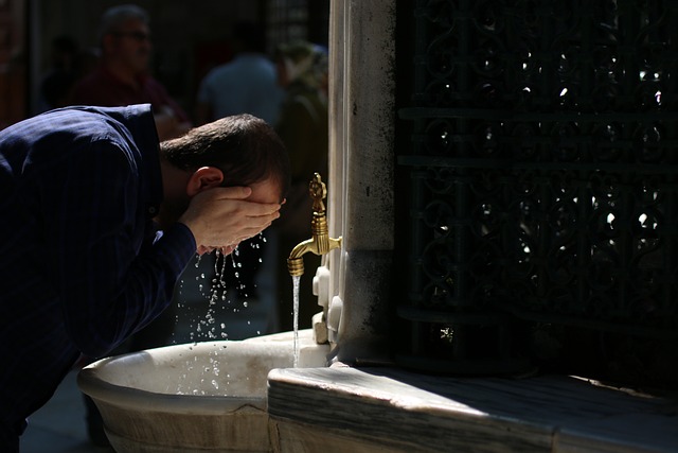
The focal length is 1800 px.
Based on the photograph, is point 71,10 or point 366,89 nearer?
point 366,89

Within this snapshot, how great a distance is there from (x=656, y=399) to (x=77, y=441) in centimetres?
411

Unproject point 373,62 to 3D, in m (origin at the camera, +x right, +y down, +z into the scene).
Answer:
(0.09, -0.41, 4.47)

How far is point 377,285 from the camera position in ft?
15.0

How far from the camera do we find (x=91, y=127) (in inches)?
143

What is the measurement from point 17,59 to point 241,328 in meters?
7.30

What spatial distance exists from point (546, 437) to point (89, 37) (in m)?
17.0

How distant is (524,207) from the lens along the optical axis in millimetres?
4361

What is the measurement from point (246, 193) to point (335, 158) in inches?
37.9

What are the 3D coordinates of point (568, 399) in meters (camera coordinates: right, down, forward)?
(0.50, 0.38, 3.91)

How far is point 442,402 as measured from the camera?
3.76 metres

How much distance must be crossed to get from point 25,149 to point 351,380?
929 mm

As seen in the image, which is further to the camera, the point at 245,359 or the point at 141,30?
the point at 141,30

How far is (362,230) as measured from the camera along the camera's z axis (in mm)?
4570

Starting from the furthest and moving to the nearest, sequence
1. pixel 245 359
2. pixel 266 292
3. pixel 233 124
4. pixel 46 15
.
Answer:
1. pixel 46 15
2. pixel 266 292
3. pixel 245 359
4. pixel 233 124

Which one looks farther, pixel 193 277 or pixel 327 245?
pixel 193 277

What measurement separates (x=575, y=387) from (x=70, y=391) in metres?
5.20

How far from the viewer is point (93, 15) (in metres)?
20.0

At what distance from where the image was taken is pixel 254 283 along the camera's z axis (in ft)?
37.6

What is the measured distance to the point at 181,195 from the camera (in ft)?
13.1

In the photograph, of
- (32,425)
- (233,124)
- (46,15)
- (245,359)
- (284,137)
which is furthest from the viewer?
(46,15)

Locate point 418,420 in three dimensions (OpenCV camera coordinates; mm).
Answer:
(165, 400, 3714)

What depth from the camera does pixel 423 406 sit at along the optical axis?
3.72m
